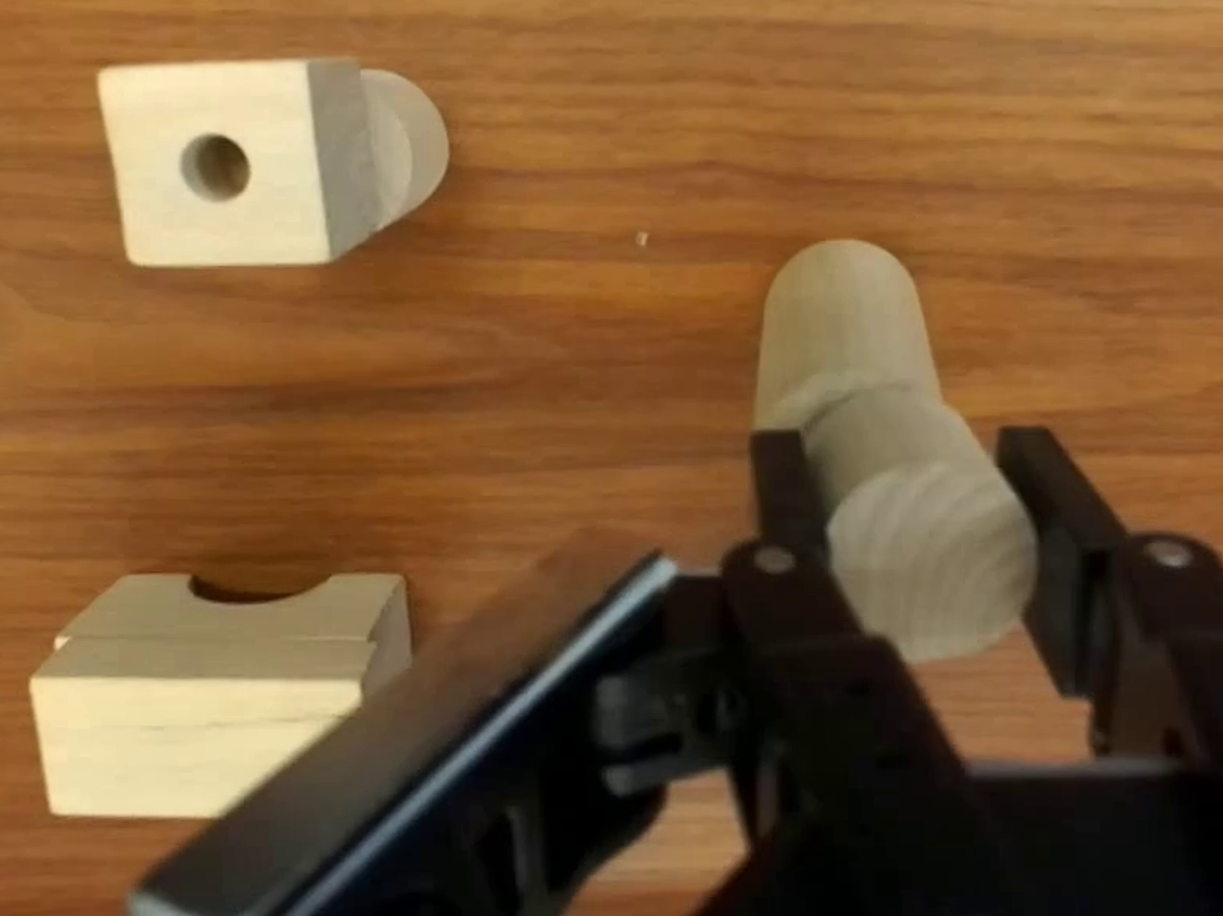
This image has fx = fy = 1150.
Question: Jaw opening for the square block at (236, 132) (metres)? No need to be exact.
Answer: 0.04 meters

